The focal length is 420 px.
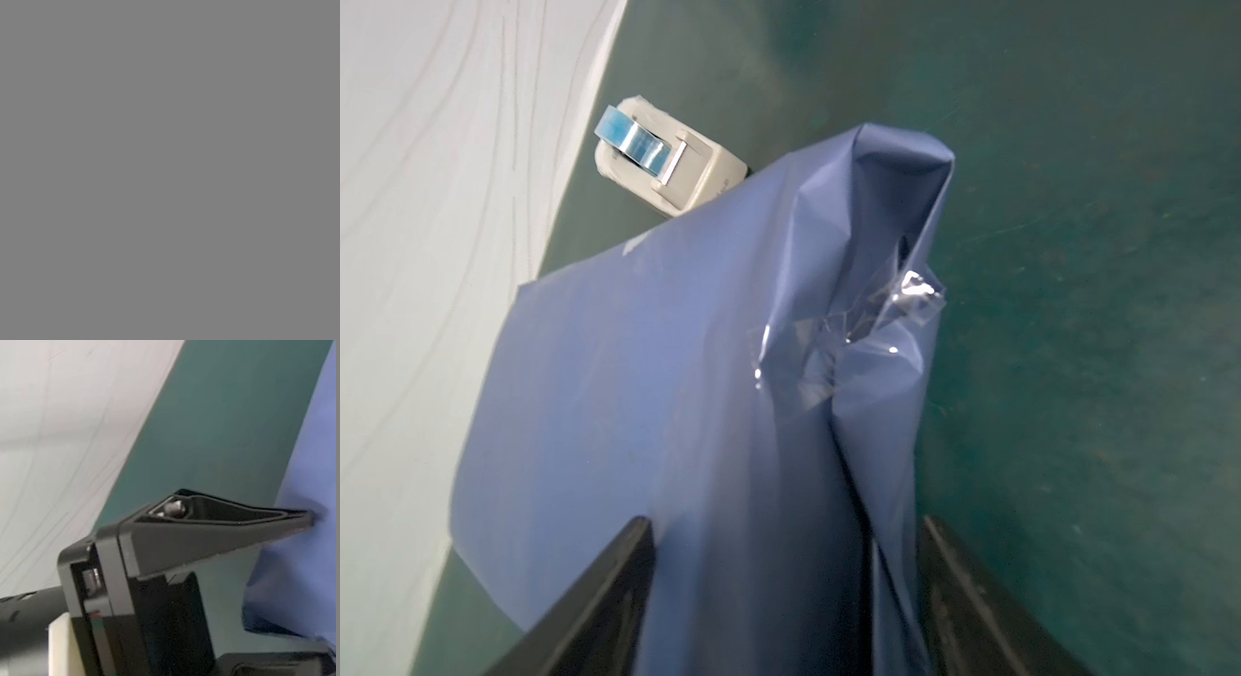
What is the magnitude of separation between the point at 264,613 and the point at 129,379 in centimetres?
58.8

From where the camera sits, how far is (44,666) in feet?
0.71

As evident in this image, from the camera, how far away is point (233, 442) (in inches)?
17.69

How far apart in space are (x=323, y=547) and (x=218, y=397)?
0.37m

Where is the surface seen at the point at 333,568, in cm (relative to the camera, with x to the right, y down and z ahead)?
(6.9, 2.6, 17.4)

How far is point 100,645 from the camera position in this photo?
199mm

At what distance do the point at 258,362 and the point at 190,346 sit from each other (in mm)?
240

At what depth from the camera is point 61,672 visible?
0.17 m

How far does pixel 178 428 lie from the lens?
0.59 meters

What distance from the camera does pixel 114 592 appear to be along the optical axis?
0.20 m

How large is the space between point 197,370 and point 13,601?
44.0cm

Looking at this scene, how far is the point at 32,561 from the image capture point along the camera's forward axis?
2.493 ft

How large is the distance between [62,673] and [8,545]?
0.60m

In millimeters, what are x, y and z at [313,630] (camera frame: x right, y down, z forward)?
(60, 49, 175)

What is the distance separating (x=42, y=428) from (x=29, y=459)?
4.5cm

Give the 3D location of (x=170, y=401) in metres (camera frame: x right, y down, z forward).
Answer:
(0.005, -0.149, 0.658)

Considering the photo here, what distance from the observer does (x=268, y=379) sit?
0.43 meters

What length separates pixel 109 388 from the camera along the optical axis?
73.1cm
